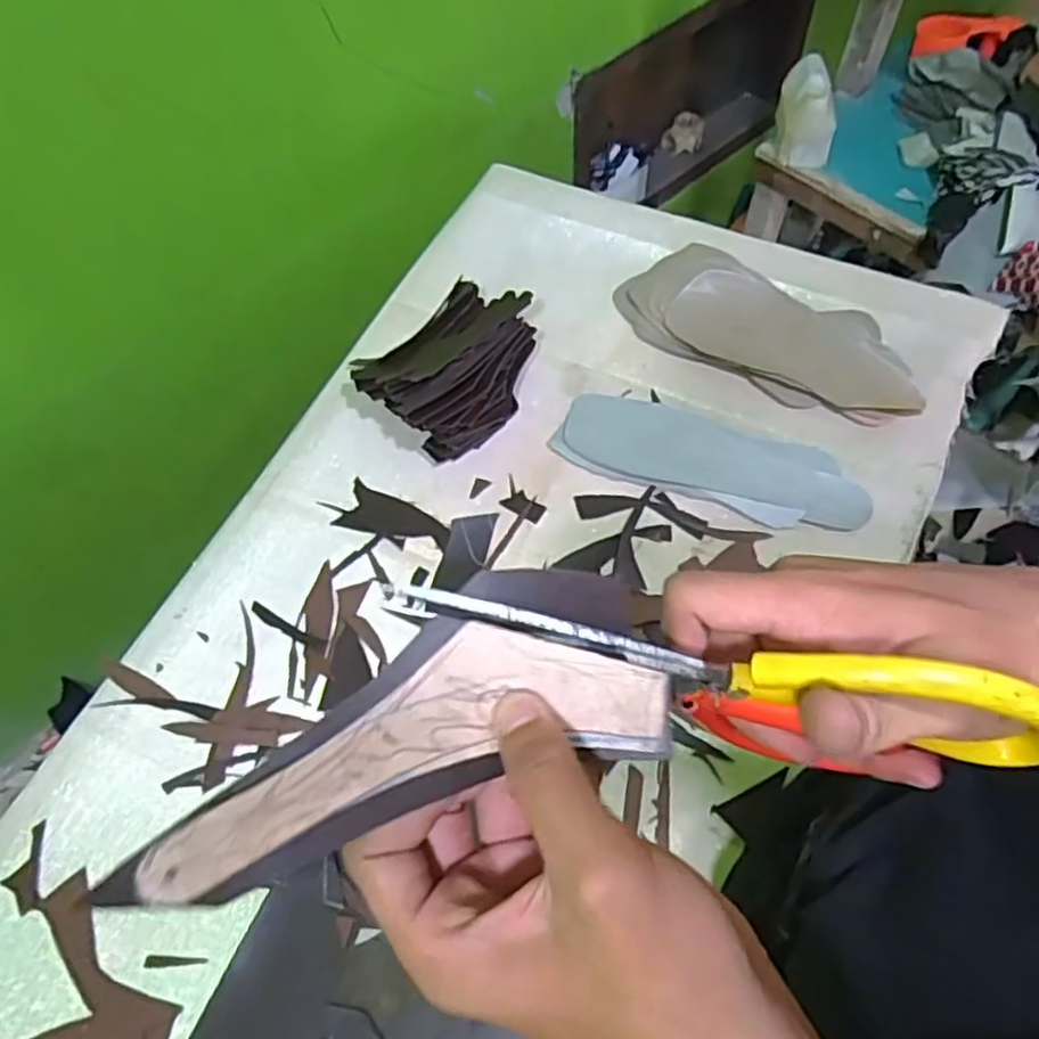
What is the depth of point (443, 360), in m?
0.724
